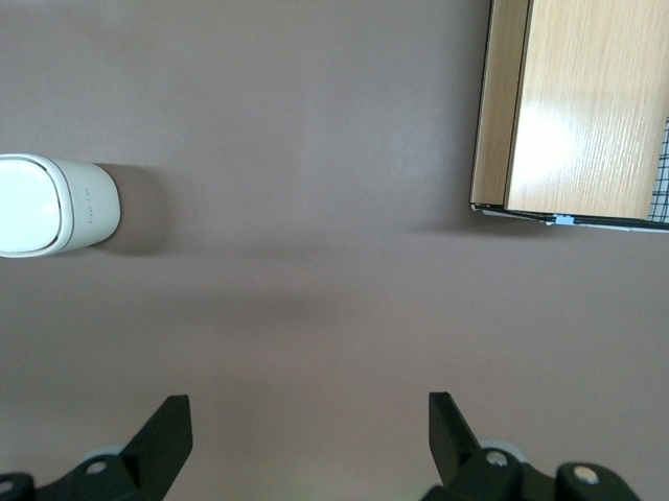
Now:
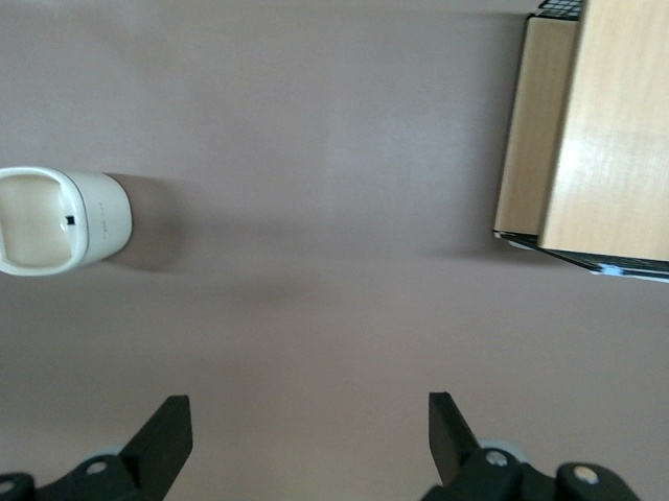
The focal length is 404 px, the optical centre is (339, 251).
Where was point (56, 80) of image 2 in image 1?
[45, 76]
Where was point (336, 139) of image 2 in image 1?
[311, 120]
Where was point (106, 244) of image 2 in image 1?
[92, 229]
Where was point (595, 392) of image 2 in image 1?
[583, 365]
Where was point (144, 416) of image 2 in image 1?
[139, 400]
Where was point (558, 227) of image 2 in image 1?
[522, 190]
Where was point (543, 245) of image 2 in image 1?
[508, 207]
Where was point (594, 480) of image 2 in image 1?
on the gripper
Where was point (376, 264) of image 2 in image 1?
[357, 242]
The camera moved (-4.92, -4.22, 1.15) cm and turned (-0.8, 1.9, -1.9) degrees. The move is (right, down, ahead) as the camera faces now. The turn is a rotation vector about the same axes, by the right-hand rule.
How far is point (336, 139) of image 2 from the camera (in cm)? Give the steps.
In image 1: (311, 120)
Lens distortion: small
Without the rotation = (311, 120) rotated by (0.8, -1.9, 1.9) degrees = (302, 112)
Shift in x = 302 - 336 = -34 px
Pixels from centre = 302 - 339 = -37 px
Depth = (focal length * move right - pixels from centre * move ahead) / shift = (404 * (-4.92) - (-37) * 1.15) / (-34) = (-1987.68 - (-42.55)) / (-34) = -1945.13 / (-34) = 57.2 cm
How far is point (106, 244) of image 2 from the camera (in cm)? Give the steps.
In image 1: (92, 229)
Lens distortion: small
Without the rotation = (92, 229) rotated by (0.8, -1.9, 1.9) degrees = (74, 214)
Shift in x = 74 - 106 = -32 px
Pixels from centre = 74 - 339 = -265 px
Depth = (focal length * move right - pixels from centre * move ahead) / shift = (404 * (-4.92) - (-265) * 1.15) / (-32) = (-1987.68 - (-304.75)) / (-32) = -1682.93 / (-32) = 52.6 cm
